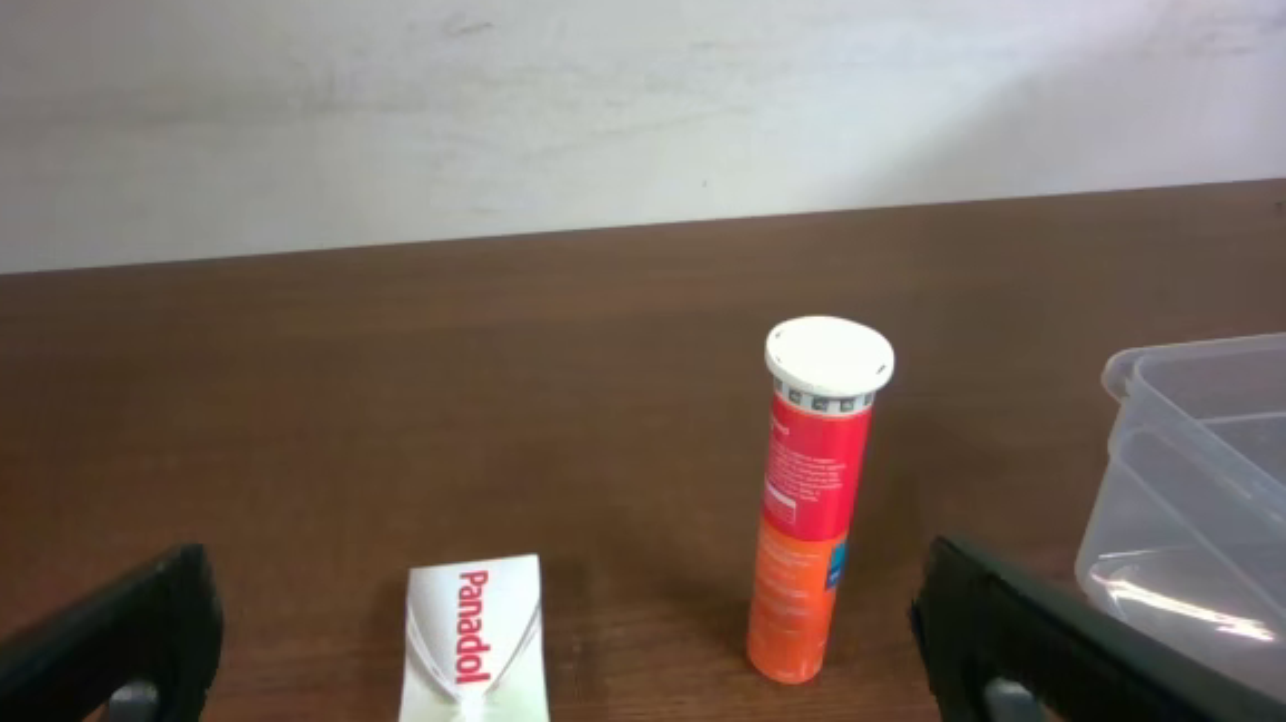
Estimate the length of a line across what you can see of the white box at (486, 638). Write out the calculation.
Real size ≈ 4.7 cm
Edge pixels: (406, 638), (540, 638)
Size in pixels = 540 - 406 = 134 px
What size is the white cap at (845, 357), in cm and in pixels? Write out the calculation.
Real size ≈ 3.4 cm
Edge pixels: (767, 357), (892, 357)
Size in pixels = 892 - 767 = 125 px
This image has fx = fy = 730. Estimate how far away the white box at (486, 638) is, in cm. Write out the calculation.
Depth = focal length * real size / size in pixels = 730 * 4.7 / 134 = 25.6 cm
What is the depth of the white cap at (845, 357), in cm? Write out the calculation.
Depth = focal length * real size / size in pixels = 730 * 3.4 / 125 = 19.9 cm
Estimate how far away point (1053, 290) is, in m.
0.49
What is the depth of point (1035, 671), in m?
0.07
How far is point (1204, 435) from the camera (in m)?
0.22
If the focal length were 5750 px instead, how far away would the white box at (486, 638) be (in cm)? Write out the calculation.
Depth = focal length * real size / size in pixels = 5750 * 4.7 / 134 = 201.7 cm
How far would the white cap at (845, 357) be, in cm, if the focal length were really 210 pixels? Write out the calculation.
Depth = focal length * real size / size in pixels = 210 * 3.4 / 125 = 5.7 cm
